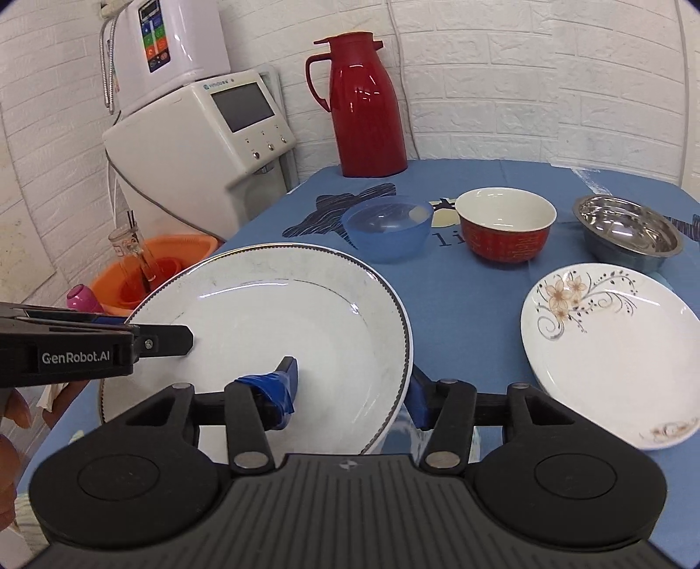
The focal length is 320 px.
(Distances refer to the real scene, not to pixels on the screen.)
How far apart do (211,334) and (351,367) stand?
88 mm

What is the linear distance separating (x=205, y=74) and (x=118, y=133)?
291 mm

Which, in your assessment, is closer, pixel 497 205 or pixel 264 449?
pixel 264 449

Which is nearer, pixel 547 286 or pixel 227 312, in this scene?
pixel 227 312

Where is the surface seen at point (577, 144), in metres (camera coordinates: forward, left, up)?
(0.523, -0.486, 0.301)

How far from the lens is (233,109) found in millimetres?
567

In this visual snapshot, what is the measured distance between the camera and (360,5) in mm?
503

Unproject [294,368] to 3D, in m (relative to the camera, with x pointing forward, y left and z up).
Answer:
(0.139, 0.024, -0.037)

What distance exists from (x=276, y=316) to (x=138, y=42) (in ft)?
2.51

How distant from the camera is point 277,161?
76.8 cm

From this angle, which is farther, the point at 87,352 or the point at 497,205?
the point at 497,205

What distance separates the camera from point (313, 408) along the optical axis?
0.14 meters

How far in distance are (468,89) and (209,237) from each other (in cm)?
65.3

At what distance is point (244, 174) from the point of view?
0.59 meters

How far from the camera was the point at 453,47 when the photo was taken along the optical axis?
20.01 inches

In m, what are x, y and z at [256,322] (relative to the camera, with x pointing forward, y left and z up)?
(0.186, 0.055, -0.022)

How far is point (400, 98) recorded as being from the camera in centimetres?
61.6

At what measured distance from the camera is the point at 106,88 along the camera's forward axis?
1.443 ft

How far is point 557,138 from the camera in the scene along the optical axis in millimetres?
537

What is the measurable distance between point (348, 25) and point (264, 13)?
0.22 metres

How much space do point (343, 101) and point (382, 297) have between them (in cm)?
53.6

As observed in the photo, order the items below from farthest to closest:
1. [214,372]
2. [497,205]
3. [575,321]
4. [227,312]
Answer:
[497,205] → [575,321] → [227,312] → [214,372]

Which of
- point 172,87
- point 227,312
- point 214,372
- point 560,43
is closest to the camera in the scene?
point 214,372
